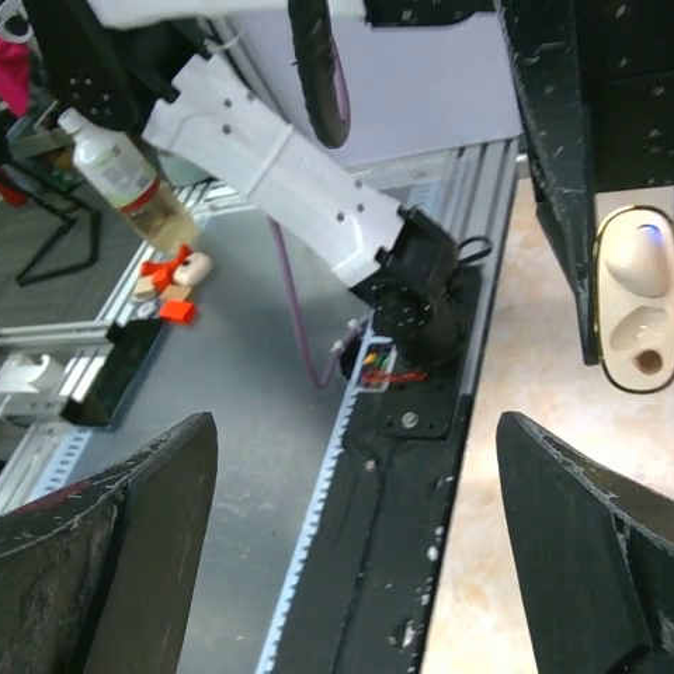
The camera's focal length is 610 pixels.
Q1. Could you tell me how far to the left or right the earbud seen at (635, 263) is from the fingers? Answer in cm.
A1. Right 7.5 cm.

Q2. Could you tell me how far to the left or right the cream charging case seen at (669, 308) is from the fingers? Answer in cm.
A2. Right 8.6 cm.

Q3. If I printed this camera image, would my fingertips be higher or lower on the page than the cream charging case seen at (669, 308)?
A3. Lower.

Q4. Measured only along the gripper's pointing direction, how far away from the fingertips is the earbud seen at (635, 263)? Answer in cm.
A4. 4.2 cm.

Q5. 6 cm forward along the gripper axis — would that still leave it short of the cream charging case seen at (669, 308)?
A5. No.

